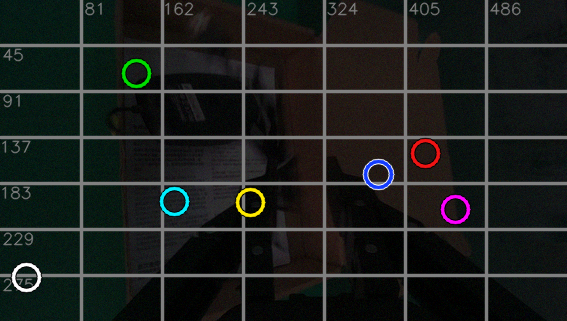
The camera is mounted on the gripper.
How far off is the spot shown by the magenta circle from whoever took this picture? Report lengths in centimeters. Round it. 43 cm
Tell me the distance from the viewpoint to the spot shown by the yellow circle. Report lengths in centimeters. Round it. 11 cm
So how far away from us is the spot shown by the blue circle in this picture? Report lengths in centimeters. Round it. 34 cm
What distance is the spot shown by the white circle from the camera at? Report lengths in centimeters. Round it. 19 cm
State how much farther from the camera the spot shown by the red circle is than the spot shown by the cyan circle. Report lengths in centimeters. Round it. 15 cm
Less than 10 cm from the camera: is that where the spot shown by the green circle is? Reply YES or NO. NO
